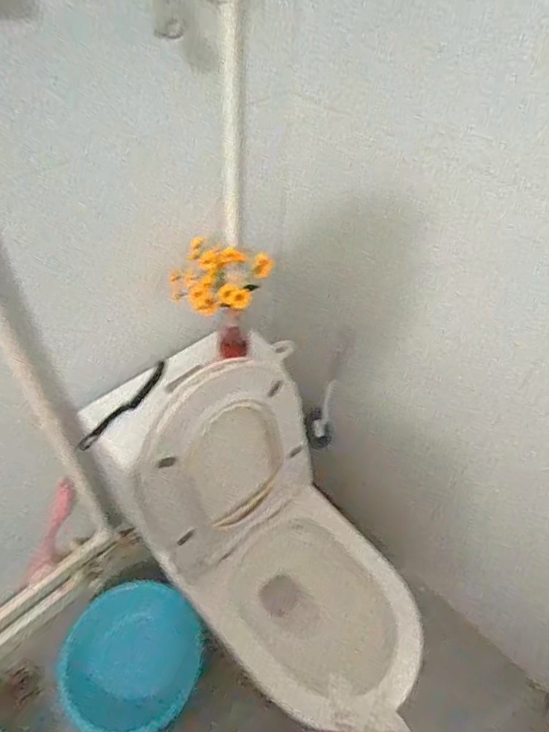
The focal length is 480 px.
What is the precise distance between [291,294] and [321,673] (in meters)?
0.93

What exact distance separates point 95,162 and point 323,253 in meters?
0.57

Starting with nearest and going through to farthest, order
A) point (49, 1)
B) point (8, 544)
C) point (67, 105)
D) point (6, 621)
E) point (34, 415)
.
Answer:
point (49, 1)
point (67, 105)
point (34, 415)
point (8, 544)
point (6, 621)

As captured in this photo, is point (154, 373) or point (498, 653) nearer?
point (154, 373)

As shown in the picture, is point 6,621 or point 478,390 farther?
point 478,390

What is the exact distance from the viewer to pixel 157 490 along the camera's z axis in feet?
2.76

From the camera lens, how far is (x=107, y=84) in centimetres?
65.6

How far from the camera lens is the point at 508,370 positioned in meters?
1.26

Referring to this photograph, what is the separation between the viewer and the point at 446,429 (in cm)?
136.2

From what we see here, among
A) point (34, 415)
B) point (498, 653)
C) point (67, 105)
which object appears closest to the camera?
point (67, 105)

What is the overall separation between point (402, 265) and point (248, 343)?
47.0cm

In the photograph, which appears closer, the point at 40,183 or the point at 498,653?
the point at 40,183

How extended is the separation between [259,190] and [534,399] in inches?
34.38

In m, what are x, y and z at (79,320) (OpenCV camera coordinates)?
(-0.343, -0.080, 0.855)

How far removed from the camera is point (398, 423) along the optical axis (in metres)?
1.38

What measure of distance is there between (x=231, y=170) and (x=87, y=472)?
28.06 inches

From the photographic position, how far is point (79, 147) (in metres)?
0.69

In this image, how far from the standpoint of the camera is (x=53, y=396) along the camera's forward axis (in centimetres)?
89.3

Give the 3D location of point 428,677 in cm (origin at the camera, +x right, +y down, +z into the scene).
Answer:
(42.5, 85.9, 133.8)

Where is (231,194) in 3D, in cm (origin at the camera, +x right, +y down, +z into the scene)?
(-7.6, -30.4, 85.6)

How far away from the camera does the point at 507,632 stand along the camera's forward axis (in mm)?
1302

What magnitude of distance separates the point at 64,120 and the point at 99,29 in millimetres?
121

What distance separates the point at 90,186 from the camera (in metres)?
0.75
